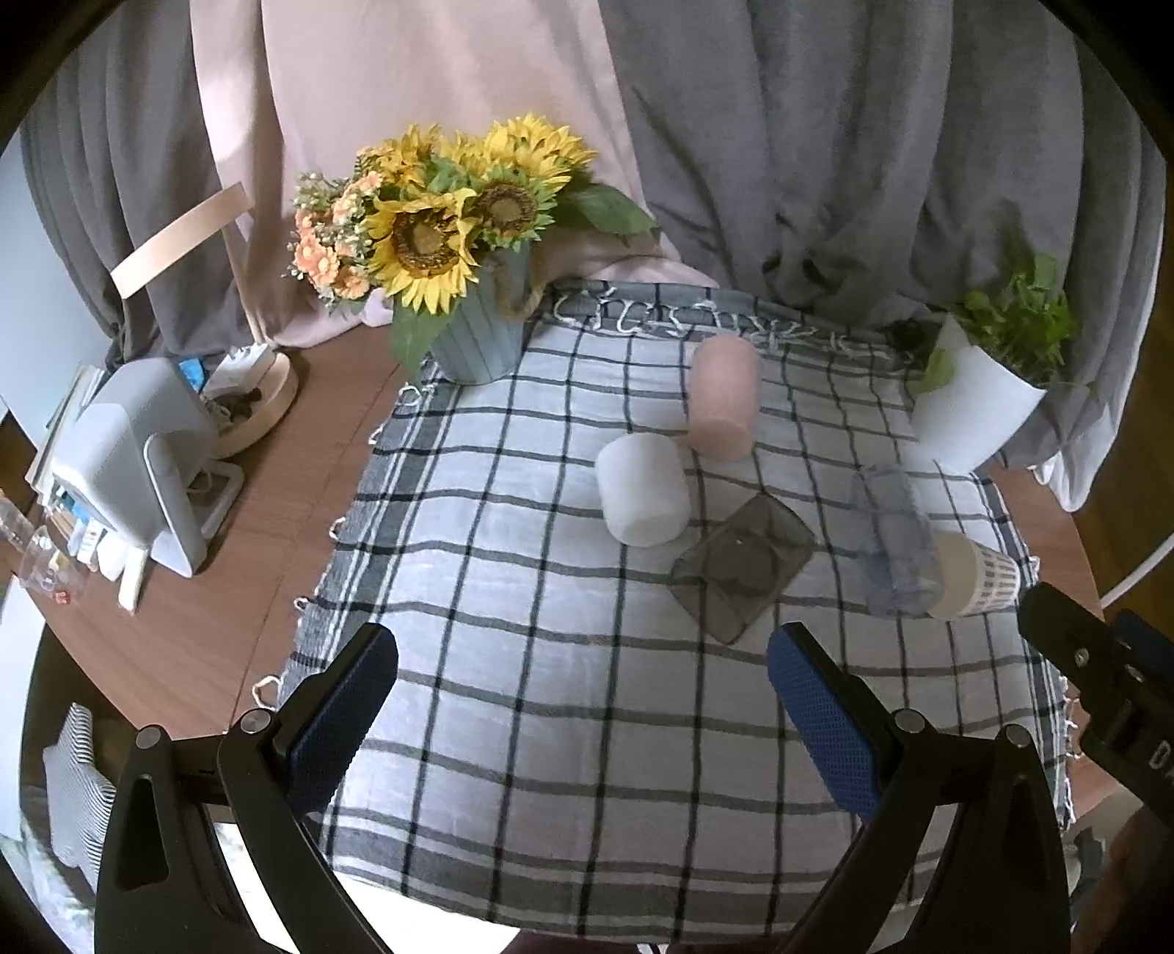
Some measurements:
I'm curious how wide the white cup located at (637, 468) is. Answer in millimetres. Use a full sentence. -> Measured across, the white cup located at (637, 468) comes to 62 mm.
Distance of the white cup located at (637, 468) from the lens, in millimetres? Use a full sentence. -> Seen from the camera, the white cup located at (637, 468) lies at a depth of 314 mm.
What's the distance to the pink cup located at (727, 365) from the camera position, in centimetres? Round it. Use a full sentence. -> The distance from the camera to the pink cup located at (727, 365) is 38 cm.
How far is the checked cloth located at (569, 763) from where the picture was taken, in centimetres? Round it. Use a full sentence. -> Along the camera's viewing axis, the checked cloth located at (569, 763) is 25 cm out.
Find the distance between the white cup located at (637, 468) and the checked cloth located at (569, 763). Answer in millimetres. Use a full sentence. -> The direct distance between the white cup located at (637, 468) and the checked cloth located at (569, 763) works out to 205 mm.
